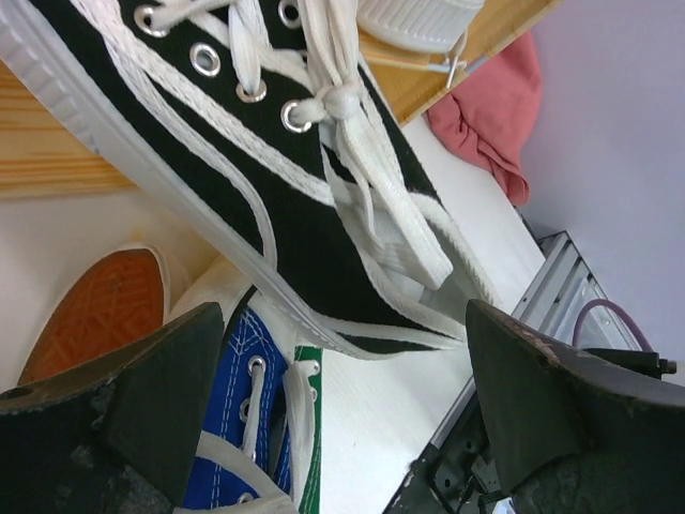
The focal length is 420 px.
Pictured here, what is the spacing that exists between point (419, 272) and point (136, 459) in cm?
9.4

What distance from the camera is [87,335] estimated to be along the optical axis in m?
0.200

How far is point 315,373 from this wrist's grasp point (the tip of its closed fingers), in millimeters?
115

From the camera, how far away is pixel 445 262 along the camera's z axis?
0.142 meters

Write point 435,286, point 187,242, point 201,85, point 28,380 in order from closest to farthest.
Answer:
1. point 201,85
2. point 435,286
3. point 28,380
4. point 187,242

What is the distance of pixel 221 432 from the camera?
15.0 cm

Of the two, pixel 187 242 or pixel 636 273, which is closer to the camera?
pixel 187 242

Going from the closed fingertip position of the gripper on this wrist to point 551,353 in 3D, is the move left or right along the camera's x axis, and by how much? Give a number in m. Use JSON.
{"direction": "right", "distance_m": 0.048}

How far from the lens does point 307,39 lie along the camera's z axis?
0.381ft

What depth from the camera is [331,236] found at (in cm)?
12.6

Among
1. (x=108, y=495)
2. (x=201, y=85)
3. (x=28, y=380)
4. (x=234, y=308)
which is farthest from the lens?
(x=28, y=380)

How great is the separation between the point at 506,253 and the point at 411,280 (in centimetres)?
38.6

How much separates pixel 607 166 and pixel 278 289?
523mm

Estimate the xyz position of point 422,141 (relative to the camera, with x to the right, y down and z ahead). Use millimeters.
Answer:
(82, -128, 467)

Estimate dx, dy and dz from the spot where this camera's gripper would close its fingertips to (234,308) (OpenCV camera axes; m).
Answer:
(-0.045, 0.003, 0.025)

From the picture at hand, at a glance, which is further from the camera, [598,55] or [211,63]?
[598,55]

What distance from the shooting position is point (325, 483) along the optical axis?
28.9cm

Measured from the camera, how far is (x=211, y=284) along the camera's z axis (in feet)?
0.603

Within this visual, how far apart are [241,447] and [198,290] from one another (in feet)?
0.221

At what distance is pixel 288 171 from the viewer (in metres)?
0.118

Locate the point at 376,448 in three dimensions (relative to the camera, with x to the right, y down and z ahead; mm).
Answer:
(21, 148, 320)

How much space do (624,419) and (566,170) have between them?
1.818ft

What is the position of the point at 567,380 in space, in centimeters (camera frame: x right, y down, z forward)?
(4.2, 2.4, 8.0)

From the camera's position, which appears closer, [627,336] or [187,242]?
[187,242]

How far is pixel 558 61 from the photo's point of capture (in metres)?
0.488

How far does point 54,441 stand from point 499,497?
38.8 cm

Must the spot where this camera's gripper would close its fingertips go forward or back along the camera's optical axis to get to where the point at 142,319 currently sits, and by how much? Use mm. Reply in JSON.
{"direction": "forward", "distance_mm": 46}
